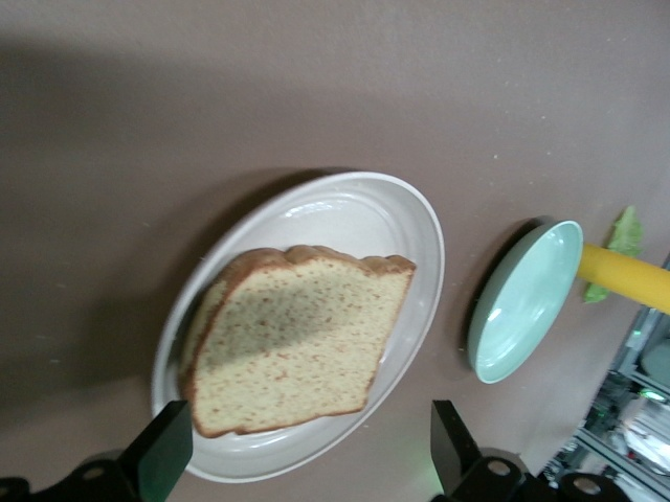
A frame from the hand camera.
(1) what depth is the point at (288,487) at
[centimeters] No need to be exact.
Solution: roughly 33 centimeters
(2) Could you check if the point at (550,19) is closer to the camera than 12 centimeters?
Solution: no
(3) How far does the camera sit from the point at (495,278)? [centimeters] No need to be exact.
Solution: roughly 39 centimeters
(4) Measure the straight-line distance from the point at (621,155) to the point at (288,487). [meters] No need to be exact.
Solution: roughly 0.56 meters
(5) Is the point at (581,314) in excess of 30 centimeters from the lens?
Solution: yes
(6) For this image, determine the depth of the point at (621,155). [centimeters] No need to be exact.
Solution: roughly 53 centimeters
